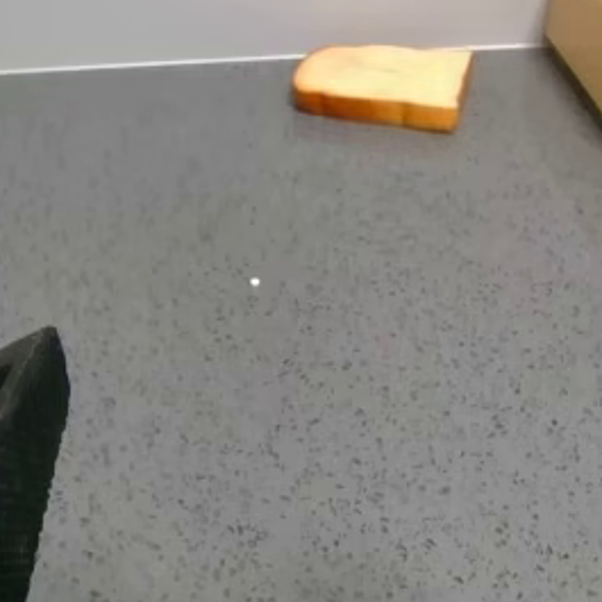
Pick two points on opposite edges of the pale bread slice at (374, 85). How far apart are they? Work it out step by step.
Physical size ≈ 13.3 cm
Edge pixels: (293, 80), (463, 91)
Size in the image = √((463 − 293)² + (91 − 80)²) = 170 px
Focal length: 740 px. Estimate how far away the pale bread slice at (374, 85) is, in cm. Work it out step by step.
Distance from the camera = focal length × physical size / size in the image = 740 × 13.3 / 170 = 57.9 cm
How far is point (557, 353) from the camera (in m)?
0.405
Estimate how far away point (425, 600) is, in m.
0.310
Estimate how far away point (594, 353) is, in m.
0.404
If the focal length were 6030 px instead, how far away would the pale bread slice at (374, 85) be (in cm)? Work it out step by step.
Distance from the camera = focal length × physical size / size in the image = 6030 × 13.3 / 170 = 471.8 cm
